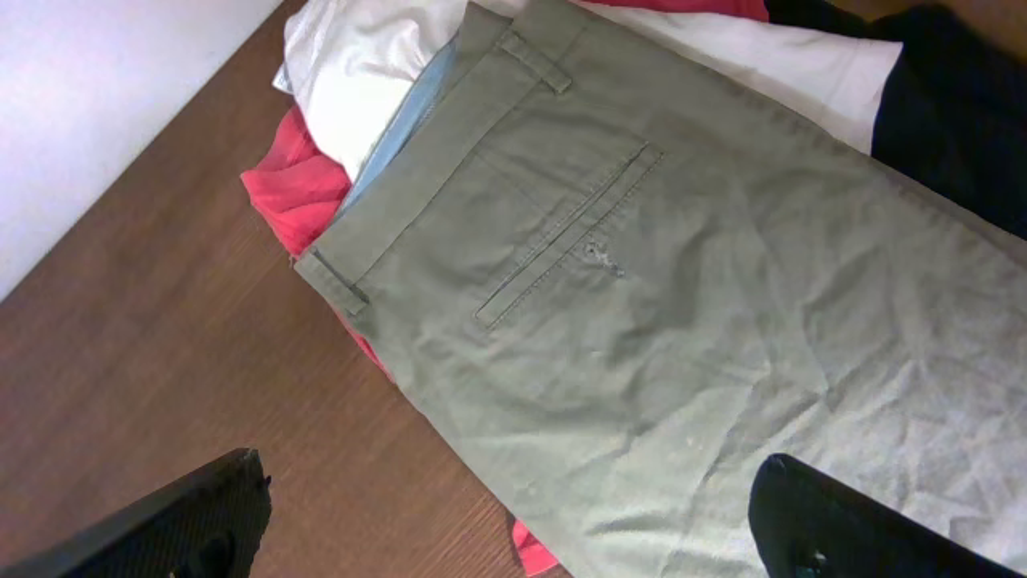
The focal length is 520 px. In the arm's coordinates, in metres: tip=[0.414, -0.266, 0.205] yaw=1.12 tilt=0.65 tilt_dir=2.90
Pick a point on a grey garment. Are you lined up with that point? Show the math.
Grey garment: pixel (661, 296)
Going straight down, the gripper lands at: (564, 427)
Gap right in the image: about 0.051 m
Gap up in the image: about 0.066 m
Image right, in the arm's axes = (cos(yaw), sin(yaw)) = (cos(1.12), sin(1.12)) = (0.436, 0.900)
Image up, in the arm's axes = (-sin(yaw), cos(yaw)) = (-0.900, 0.436)
Move = gap right * image right + gap up * image up = 0.051 * (0.436, 0.900) + 0.066 * (-0.900, 0.436) = (-0.037, 0.075) m
Goal = tip + move = (0.414, -0.266) + (-0.037, 0.075) = (0.377, -0.191) m
Length of the move = sqrt((-0.037)^2 + 0.075^2) = 0.084 m
Lined up (within 0.02 m)? 0.084 >= 0.02, so no
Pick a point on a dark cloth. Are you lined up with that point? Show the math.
Dark cloth: pixel (950, 127)
Going straight down, the gripper lands at: (564, 427)
Gap right in the image: about 0.205 m
Gap up in the image: about 0.153 m
Image right, in the arm's axes = (cos(yaw), sin(yaw)) = (cos(1.12), sin(1.12)) = (0.436, 0.900)
Image up, in the arm's axes = (-sin(yaw), cos(yaw)) = (-0.900, 0.436)
Move = gap right * image right + gap up * image up = 0.205 * (0.436, 0.900) + 0.153 * (-0.900, 0.436) = (-0.048, 0.251) m
Goal = tip + move = (0.414, -0.266) + (-0.048, 0.251) = (0.366, -0.015) m
Length of the move = sqrt((-0.048)^2 + 0.251^2) = 0.256 m
Lined up (within 0.02 m)? 0.256 >= 0.02, so no
